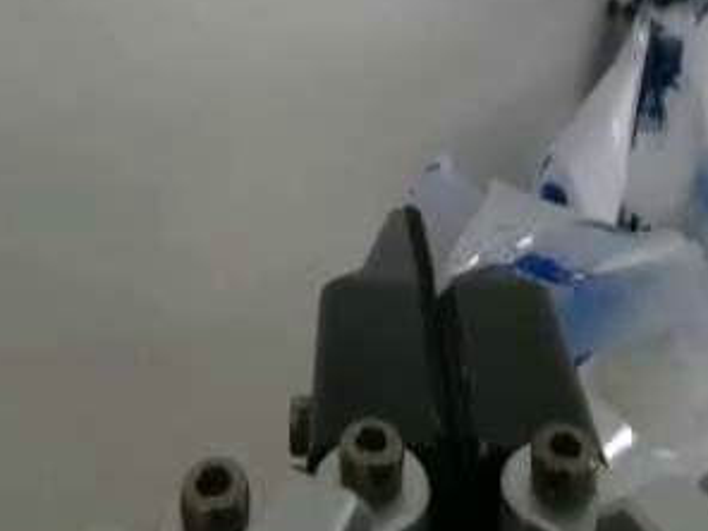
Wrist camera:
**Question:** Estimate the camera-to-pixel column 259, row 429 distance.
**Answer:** roughly 48.7 cm

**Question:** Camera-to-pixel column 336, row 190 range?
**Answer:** roughly 44.7 cm

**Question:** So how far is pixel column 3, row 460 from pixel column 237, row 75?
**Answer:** roughly 22.7 cm

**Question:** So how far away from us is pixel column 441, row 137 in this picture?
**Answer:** roughly 44.7 cm

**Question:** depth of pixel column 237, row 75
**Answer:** roughly 41.9 cm

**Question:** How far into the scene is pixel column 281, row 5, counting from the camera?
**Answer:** roughly 41.1 cm

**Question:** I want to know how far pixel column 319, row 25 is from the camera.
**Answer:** roughly 41.7 cm

